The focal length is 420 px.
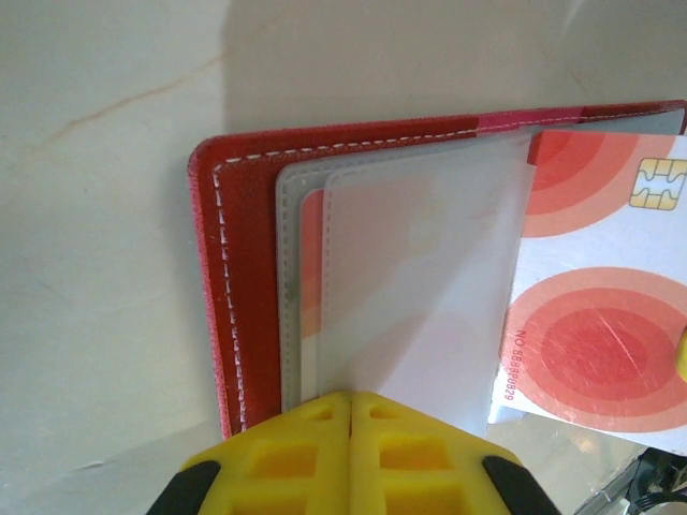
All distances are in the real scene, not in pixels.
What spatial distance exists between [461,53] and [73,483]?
106mm

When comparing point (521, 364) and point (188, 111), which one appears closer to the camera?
point (188, 111)

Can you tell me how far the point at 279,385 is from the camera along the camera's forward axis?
0.080 metres

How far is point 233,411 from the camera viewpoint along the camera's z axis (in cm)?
7.8

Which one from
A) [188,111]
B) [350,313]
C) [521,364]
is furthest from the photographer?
[521,364]

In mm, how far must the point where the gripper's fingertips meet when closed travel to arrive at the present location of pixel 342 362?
16

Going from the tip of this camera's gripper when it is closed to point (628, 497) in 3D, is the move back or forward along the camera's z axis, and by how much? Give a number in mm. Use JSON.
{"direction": "forward", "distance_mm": 240}

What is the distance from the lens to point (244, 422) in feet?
0.261

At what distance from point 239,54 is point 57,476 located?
0.075m

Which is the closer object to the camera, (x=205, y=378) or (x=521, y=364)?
(x=205, y=378)

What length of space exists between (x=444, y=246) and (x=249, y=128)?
4.7 centimetres

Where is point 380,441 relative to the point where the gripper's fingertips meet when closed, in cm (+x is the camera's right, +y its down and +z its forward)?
(0.5, -0.4, -2.4)

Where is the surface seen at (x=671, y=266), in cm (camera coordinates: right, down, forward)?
(7.2, 0.2, 9.1)

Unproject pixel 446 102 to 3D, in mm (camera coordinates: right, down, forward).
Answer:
(21, -31, 85)

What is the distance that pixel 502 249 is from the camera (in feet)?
0.337

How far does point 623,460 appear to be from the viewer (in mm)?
282

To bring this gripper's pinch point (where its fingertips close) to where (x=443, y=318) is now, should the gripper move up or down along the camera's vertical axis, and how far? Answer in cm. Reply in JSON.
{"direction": "up", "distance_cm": 2.0}

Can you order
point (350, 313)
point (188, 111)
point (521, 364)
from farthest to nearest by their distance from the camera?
point (521, 364) → point (350, 313) → point (188, 111)

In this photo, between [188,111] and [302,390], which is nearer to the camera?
[188,111]

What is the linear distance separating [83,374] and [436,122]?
0.248ft

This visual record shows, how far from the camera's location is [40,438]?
0.066 meters

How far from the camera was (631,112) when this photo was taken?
0.123m

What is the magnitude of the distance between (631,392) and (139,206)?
11.8 cm

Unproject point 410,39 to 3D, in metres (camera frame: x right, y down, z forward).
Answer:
(0.012, -0.039, 0.076)

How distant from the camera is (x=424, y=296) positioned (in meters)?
0.092

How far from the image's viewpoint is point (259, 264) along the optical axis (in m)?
0.068
